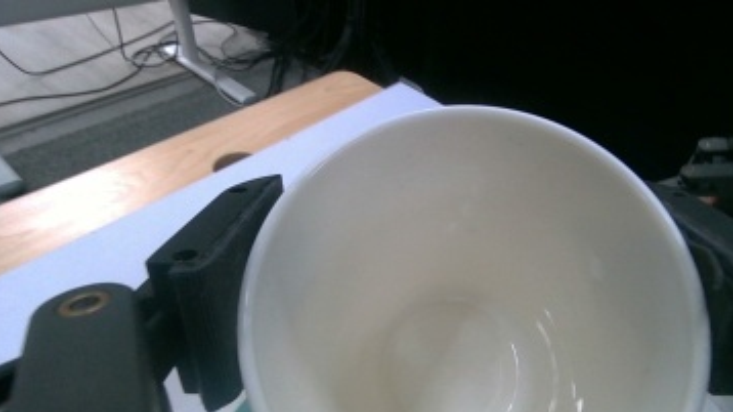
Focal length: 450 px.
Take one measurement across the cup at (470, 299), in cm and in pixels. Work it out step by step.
Real size ≈ 8.0 cm
Opposite edges: (242, 299), (703, 299)
Size in the image = 703 - 242 = 461 px
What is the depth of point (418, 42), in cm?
137.8
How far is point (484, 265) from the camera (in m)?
0.11
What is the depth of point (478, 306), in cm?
12.0
